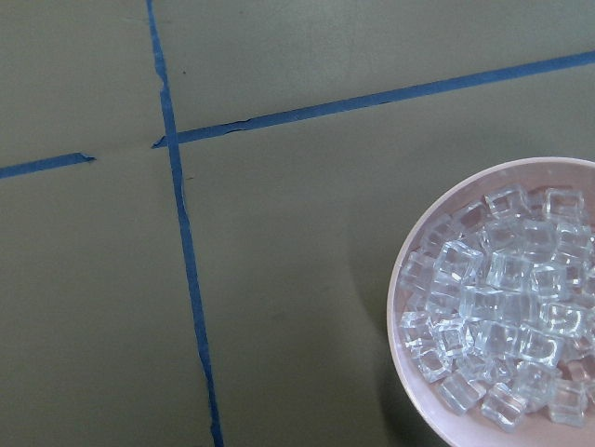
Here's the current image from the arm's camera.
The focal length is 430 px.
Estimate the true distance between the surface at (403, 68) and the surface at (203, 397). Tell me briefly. About 0.337 metres.
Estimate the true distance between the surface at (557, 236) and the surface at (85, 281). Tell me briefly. About 0.389 metres.
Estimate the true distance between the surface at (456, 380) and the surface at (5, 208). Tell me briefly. About 0.417 metres.
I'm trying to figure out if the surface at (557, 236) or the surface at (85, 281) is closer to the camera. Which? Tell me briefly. Looks like the surface at (557, 236).
